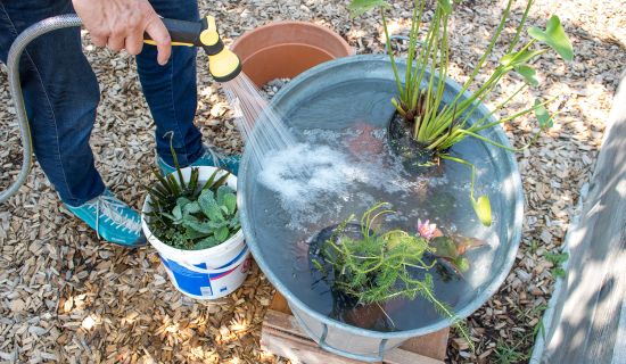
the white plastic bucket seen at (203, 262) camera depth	76.3 in
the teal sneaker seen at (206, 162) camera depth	90.8 in
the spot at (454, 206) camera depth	74.7 in
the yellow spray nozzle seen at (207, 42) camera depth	63.3 in
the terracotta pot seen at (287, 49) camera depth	98.6 in
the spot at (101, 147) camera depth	96.6 in
